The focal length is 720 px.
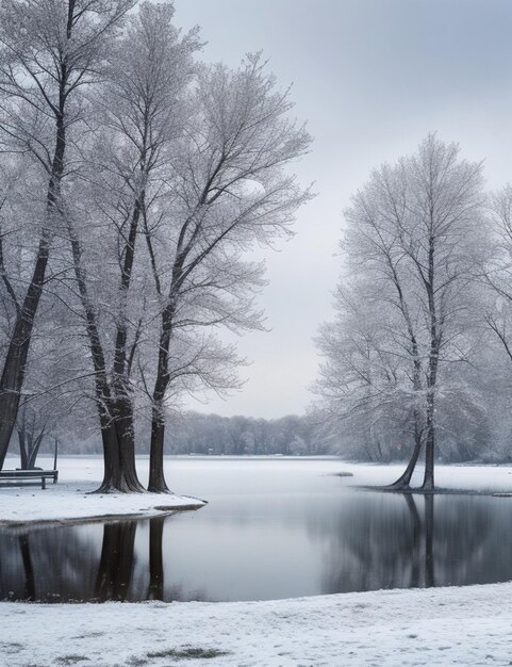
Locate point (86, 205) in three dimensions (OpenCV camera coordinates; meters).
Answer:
(-4.92, -3.73, 20.91)

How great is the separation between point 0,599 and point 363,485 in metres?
27.2

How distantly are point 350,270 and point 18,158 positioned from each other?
16.5 meters

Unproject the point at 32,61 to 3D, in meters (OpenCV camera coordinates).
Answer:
(-5.56, -6.77, 17.88)

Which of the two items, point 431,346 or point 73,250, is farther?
point 431,346

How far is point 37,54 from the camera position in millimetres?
17922

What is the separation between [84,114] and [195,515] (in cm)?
1097

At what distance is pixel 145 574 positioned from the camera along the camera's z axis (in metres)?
10.5

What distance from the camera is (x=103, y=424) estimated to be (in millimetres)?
22031

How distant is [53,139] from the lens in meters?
19.5

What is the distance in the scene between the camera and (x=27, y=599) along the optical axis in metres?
8.73

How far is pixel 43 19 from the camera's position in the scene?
17.2 m

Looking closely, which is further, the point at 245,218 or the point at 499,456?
the point at 499,456

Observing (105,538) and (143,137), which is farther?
(143,137)

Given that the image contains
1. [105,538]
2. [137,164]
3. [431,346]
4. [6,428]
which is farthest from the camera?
[431,346]

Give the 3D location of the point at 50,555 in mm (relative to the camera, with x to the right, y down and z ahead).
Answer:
(-3389, 3661, 11852)

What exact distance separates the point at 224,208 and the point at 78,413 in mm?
9390

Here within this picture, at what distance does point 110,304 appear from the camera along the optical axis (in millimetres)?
19531

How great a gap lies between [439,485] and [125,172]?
73.0 ft

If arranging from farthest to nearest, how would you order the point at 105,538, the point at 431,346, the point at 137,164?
the point at 431,346 > the point at 137,164 > the point at 105,538

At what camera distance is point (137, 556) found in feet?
39.5

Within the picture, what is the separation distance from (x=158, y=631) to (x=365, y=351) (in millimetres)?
25850

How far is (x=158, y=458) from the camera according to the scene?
23484mm
